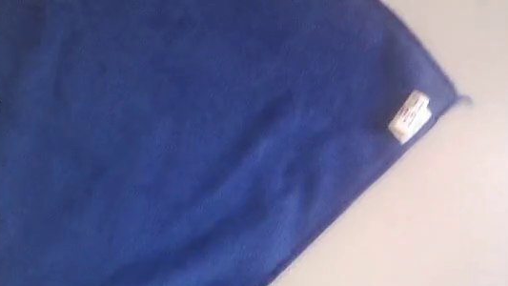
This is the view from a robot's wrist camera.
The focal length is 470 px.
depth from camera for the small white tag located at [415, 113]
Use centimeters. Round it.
29 centimeters
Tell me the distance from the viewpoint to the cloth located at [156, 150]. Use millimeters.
266 millimeters
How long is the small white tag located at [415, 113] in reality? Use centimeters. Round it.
3 centimeters
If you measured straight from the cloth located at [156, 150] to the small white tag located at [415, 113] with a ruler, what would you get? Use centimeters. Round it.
16 centimeters
